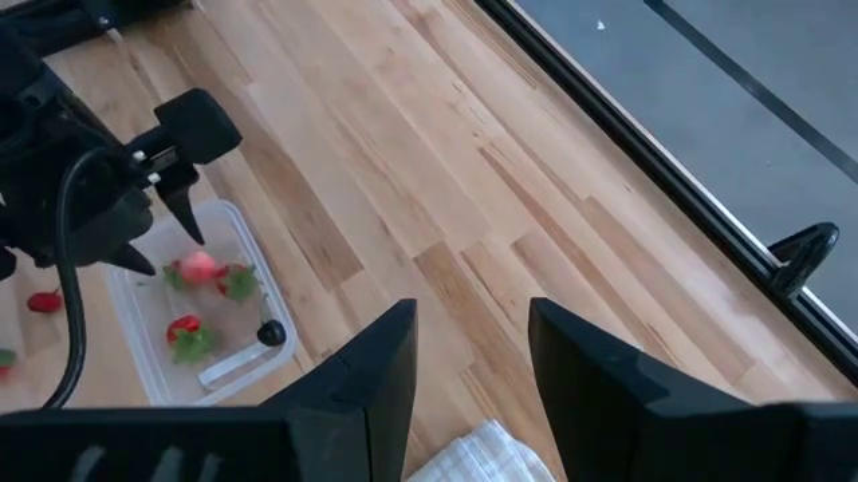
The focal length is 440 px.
Report fingertip-to-green-topped strawberry at <236, 281> range. I need it in millimeters. Number only.
356
